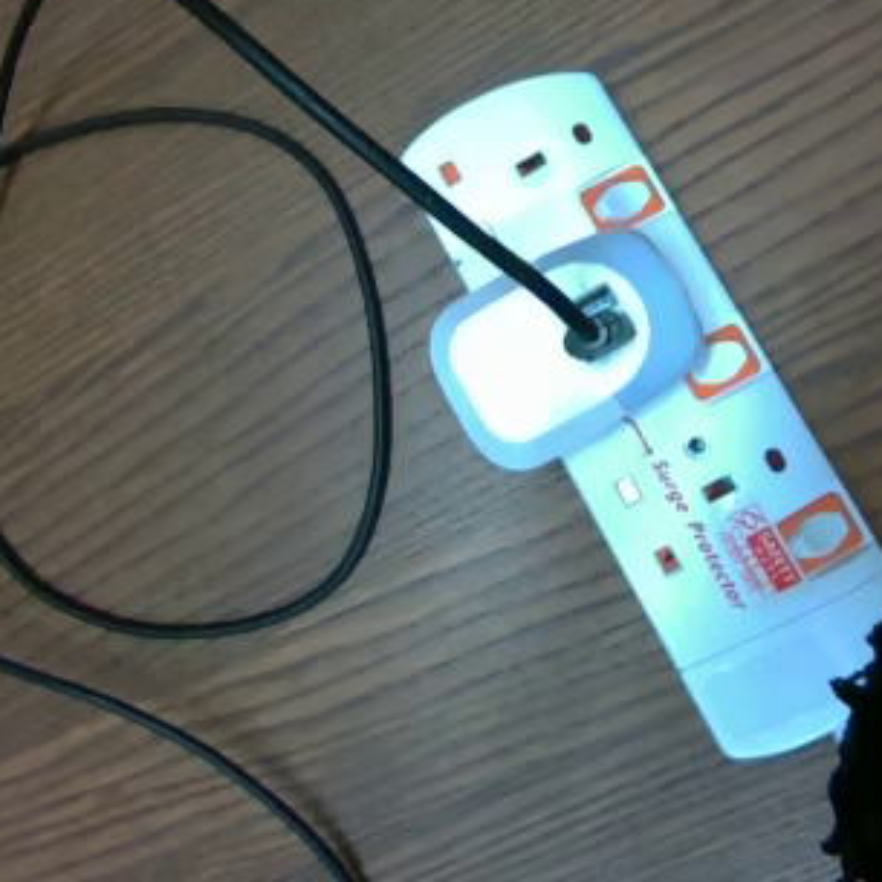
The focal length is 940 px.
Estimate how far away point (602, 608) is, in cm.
29.7
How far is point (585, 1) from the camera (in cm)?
30.6
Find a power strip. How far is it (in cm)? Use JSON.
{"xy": [753, 565], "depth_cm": 26.0}
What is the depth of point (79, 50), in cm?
35.6
